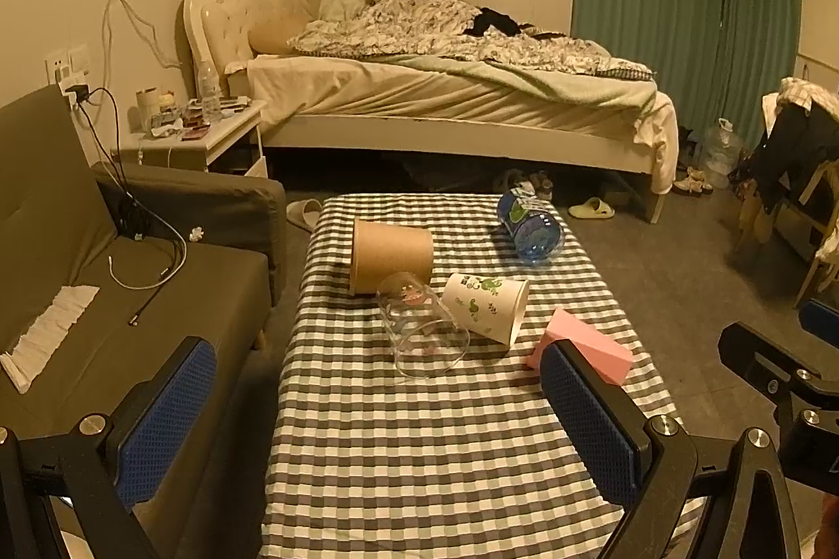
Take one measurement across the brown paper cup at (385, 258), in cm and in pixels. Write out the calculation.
Actual span ~ 8.9 cm
Edges: (351, 254), (432, 264)
Apparent span = sqrt((432 - 351)**2 + (264 - 254)**2) = 82 px
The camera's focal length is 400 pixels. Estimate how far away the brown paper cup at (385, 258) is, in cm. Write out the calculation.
Distance from the camera = focal length * actual span / apparent span = 400 * 8.9 / 82 = 43.4 cm
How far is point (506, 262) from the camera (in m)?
0.516
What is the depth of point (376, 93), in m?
1.466
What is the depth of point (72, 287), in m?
0.715
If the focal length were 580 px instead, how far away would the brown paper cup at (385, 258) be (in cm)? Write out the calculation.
Distance from the camera = focal length * actual span / apparent span = 580 * 8.9 / 82 = 63.0 cm
